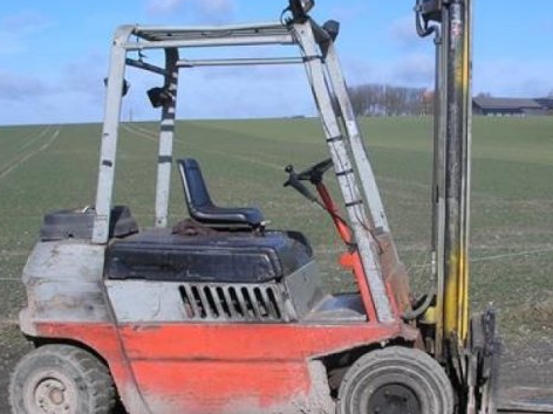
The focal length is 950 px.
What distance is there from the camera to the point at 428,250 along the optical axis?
15824 mm

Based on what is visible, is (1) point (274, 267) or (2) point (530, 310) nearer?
(1) point (274, 267)

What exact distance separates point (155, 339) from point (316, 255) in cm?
1023

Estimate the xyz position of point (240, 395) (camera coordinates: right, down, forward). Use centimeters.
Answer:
(-21, 113, 563)

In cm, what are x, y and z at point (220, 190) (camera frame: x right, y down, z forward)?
(-186, -57, 3208)

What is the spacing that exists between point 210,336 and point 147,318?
0.41 m

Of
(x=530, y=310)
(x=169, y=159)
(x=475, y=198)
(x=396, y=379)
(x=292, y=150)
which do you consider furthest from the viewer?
(x=292, y=150)

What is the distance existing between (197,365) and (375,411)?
3.57 ft

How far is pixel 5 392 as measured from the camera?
731 cm

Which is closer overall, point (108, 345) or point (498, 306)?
point (108, 345)

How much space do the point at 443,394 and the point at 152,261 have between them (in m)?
1.87

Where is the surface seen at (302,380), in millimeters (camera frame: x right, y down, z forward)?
(155, 1026, 5567)

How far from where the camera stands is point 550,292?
11248 millimetres

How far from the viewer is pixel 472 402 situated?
550cm

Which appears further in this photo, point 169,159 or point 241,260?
point 169,159

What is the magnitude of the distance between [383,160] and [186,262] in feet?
149

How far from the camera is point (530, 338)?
8726 millimetres

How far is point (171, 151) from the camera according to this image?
6.68 metres

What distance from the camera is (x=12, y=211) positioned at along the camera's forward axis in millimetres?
27650

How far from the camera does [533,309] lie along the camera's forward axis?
9.56 meters

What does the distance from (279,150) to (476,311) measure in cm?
5177

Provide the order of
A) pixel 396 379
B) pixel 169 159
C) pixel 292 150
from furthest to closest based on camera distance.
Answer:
pixel 292 150
pixel 169 159
pixel 396 379

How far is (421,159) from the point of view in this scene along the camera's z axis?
52236 mm
